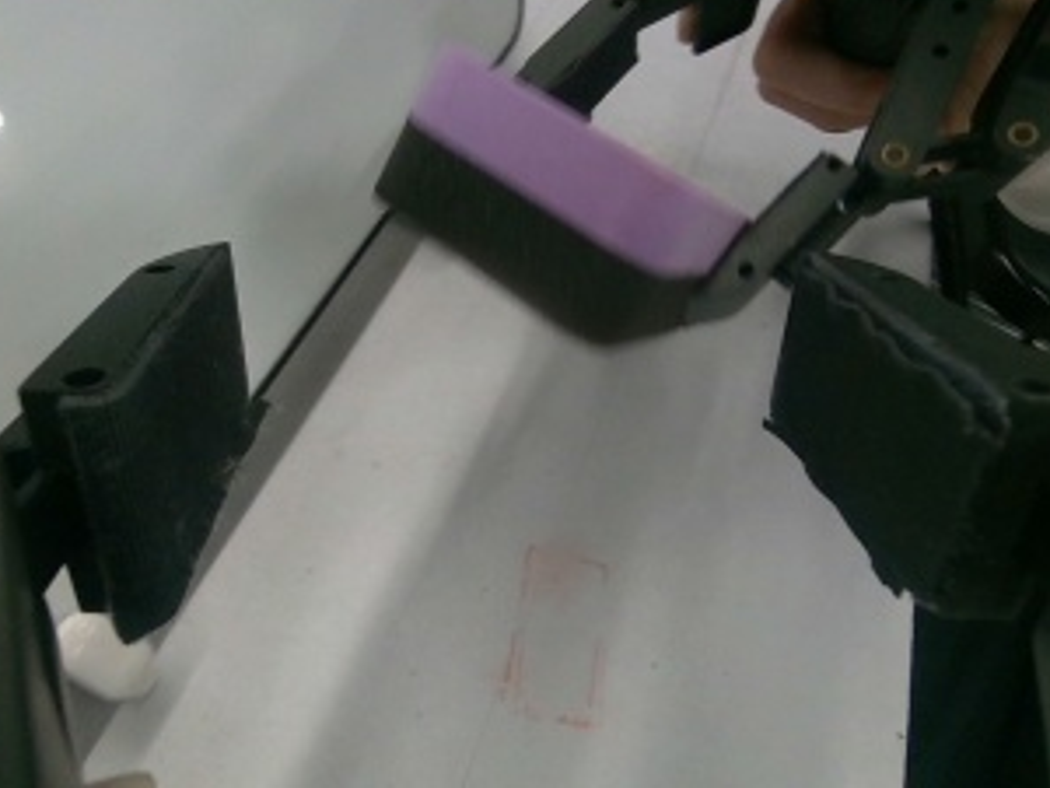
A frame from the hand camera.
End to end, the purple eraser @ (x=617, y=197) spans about 6.3 cm.
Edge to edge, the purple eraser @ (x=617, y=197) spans 1.5 cm.
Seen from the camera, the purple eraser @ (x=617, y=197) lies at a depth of 12.8 cm.
